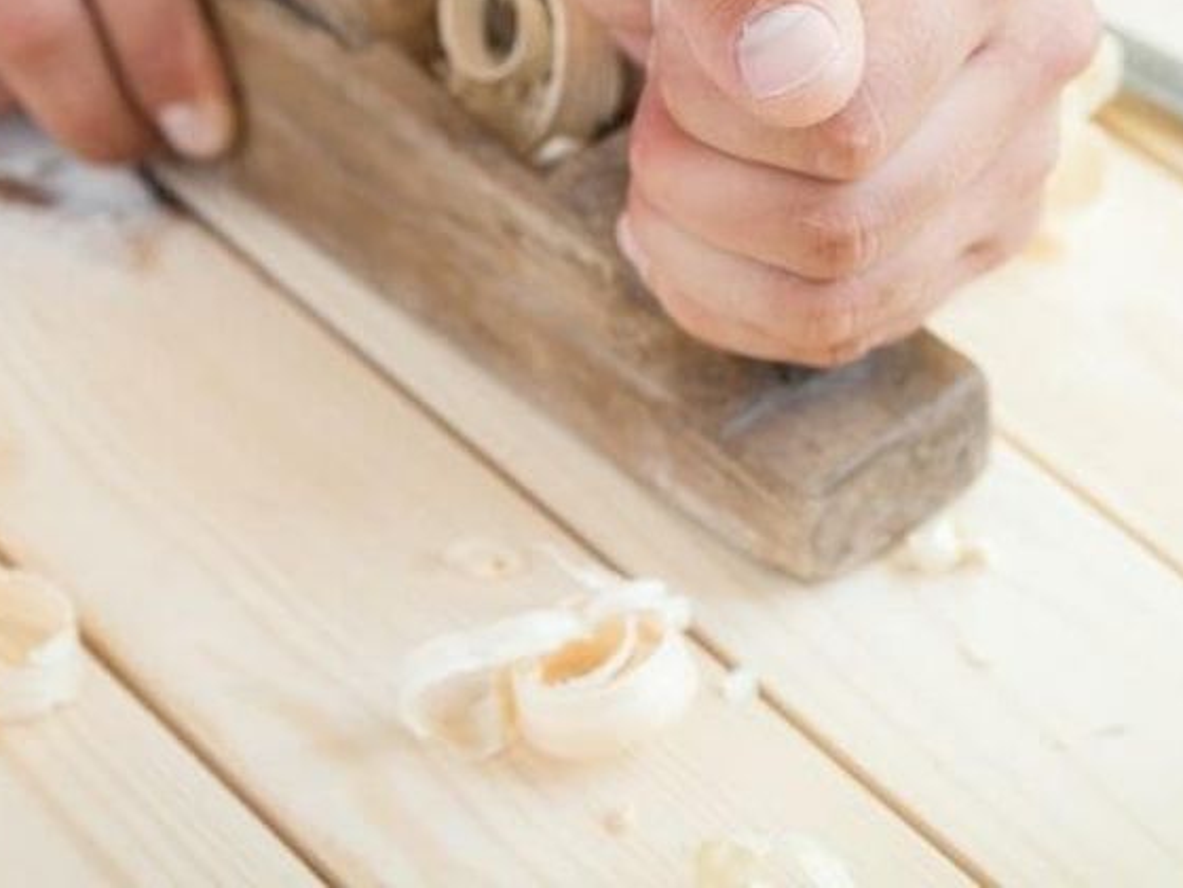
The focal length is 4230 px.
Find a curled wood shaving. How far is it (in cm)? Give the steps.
Location: (558, 675)
Edge pixels: (400, 709), (689, 652)
Apparent span = √((689 - 400)² + (709 - 652)²) = 295 px
Real span ≈ 4.8 cm
Depth = focal length · real span / apparent span = 4230 · 4.8 / 295 = 68.8 cm
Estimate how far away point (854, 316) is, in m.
0.683
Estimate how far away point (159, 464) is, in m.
0.734
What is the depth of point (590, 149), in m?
0.730
